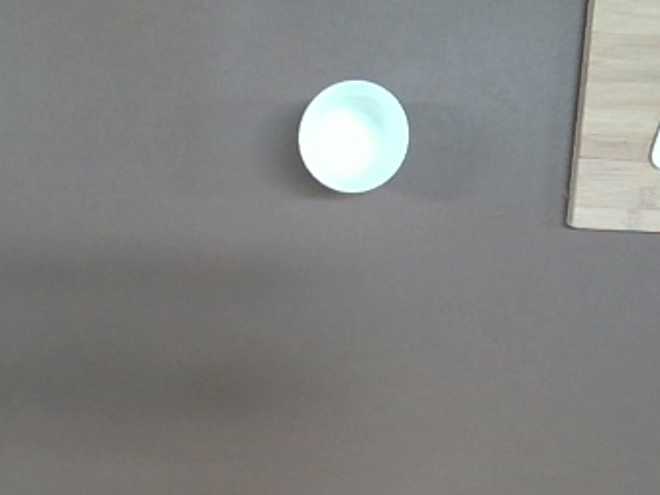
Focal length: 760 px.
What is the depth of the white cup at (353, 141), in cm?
52.5
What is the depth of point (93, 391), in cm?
65.6
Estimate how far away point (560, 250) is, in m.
0.619
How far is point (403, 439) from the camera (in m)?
0.656
